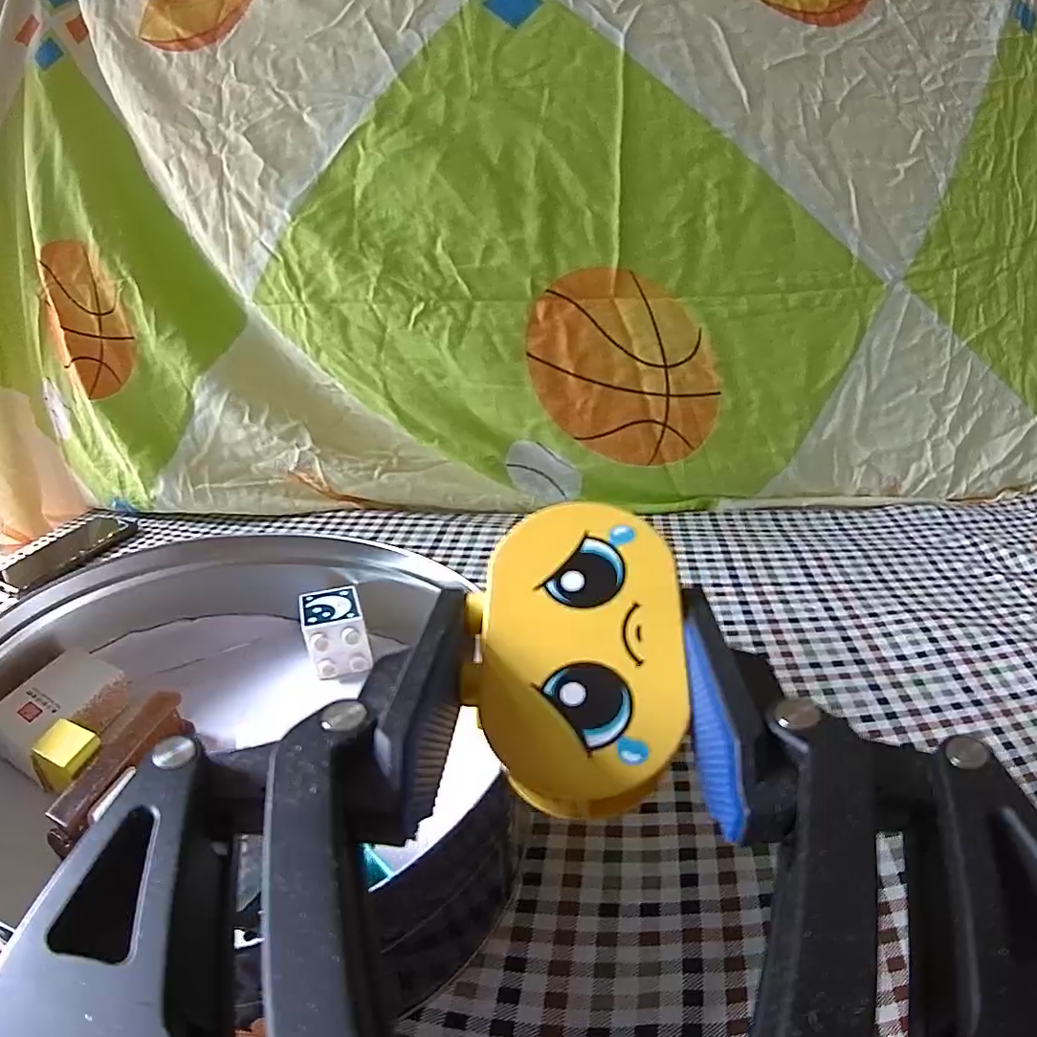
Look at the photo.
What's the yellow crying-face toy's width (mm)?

38 millimeters

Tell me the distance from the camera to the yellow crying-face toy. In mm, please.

100 millimeters

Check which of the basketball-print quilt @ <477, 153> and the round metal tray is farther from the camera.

The basketball-print quilt

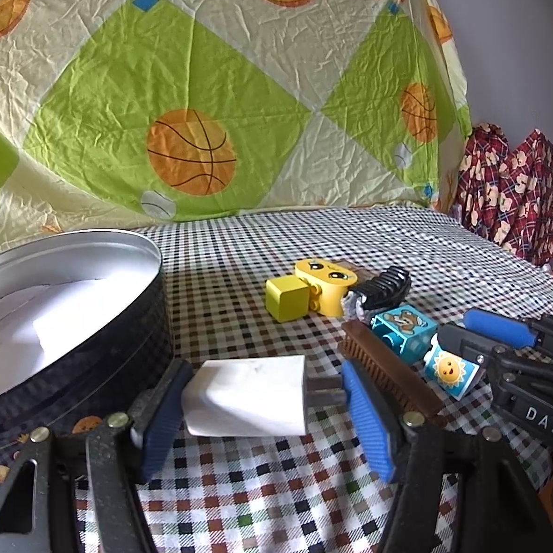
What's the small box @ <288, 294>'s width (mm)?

36 millimeters

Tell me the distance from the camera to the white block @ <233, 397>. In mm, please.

98 millimeters

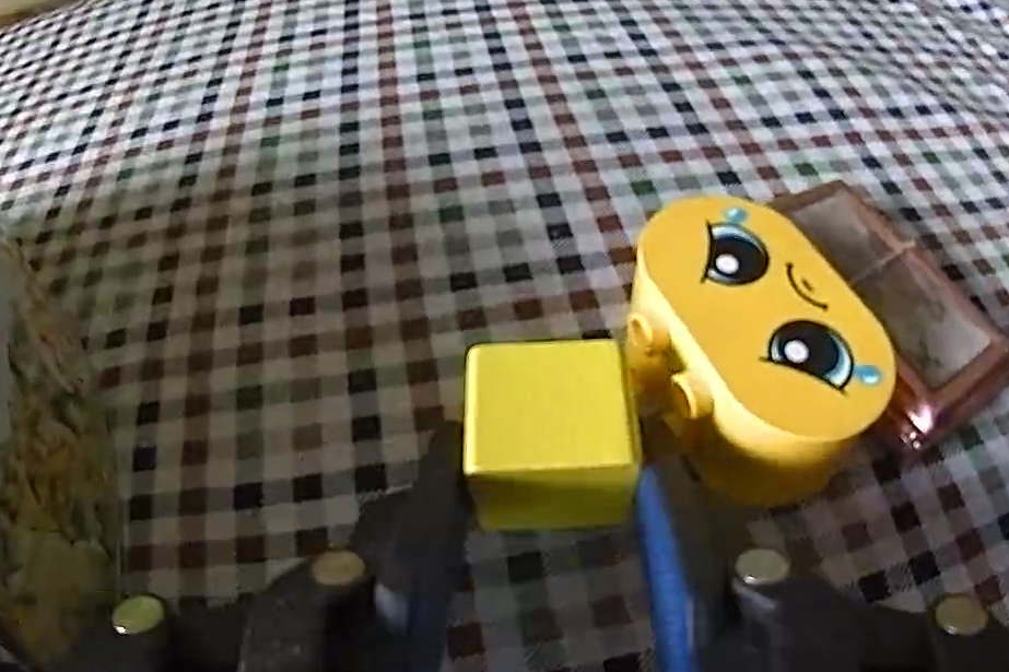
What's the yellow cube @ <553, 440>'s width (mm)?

28 millimeters

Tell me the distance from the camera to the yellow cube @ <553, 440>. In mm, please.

105 millimeters

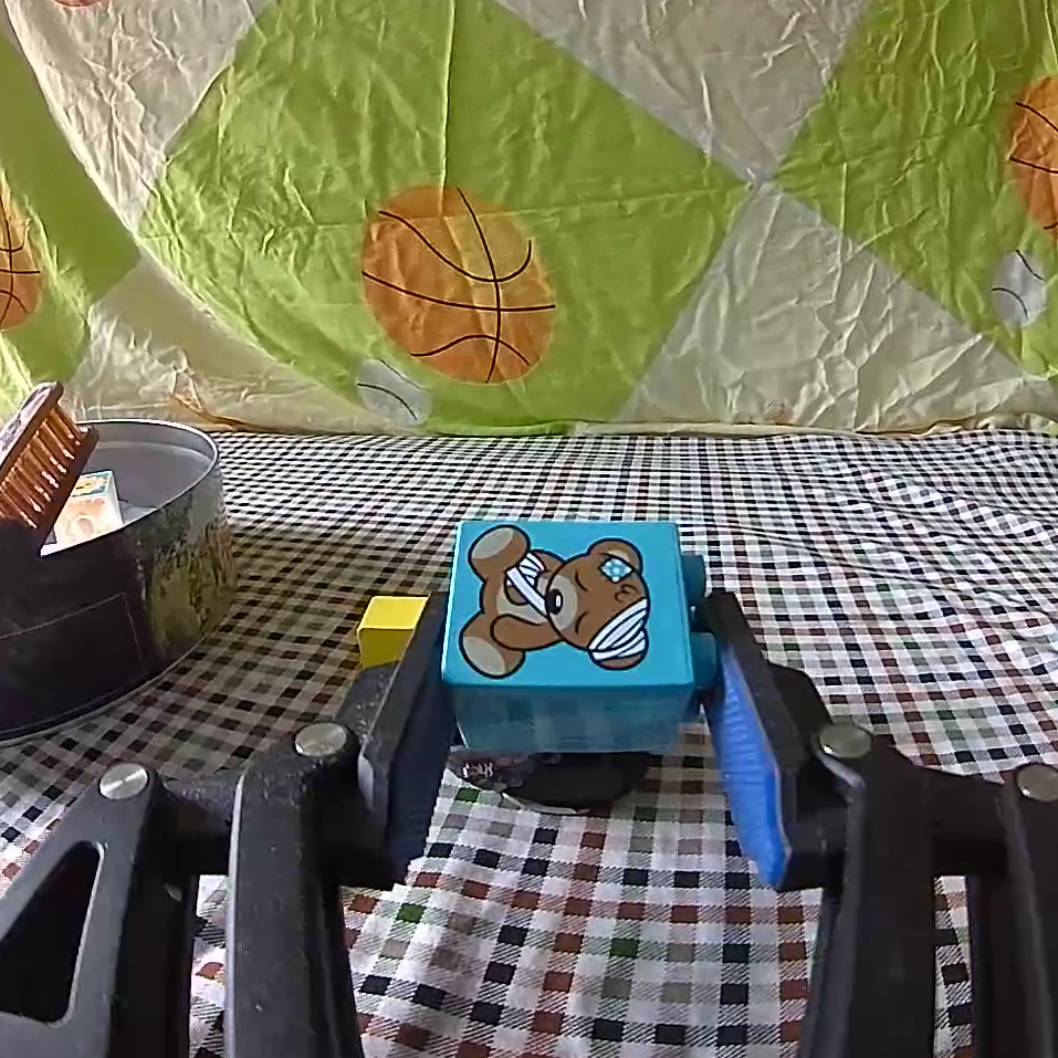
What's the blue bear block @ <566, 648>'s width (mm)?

36 millimeters

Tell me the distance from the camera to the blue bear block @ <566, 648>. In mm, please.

97 millimeters

